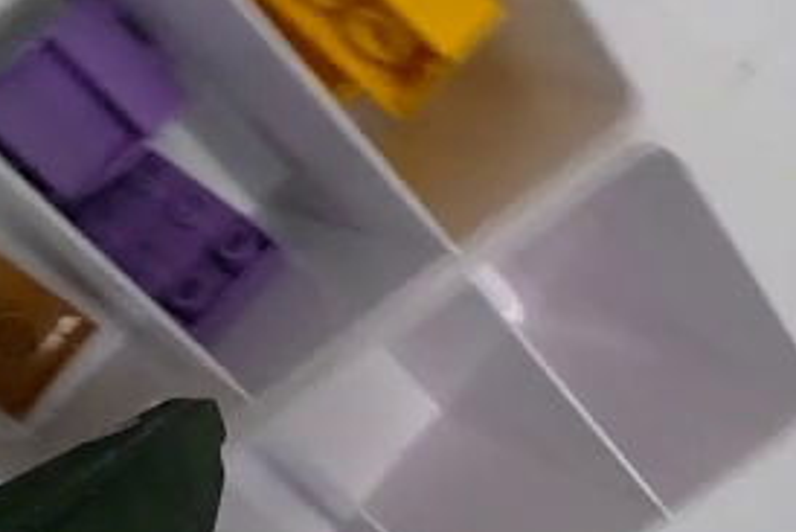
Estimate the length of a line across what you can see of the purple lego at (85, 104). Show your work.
Real size ≈ 3.0 cm
Edge pixels: (29, 48), (136, 155)
Size in pixels = √((136 - 29)² + (155 - 48)²) = 151 px
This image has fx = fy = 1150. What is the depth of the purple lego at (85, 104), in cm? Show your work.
Depth = focal length · real size / size in pixels = 1150 · 3.0 / 151 = 22.8 cm
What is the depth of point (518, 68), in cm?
25.7
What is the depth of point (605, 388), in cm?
33.8
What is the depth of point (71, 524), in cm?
10.7
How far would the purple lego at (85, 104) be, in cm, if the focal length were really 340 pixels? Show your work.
Depth = focal length · real size / size in pixels = 340 · 3.0 / 151 = 6.8 cm
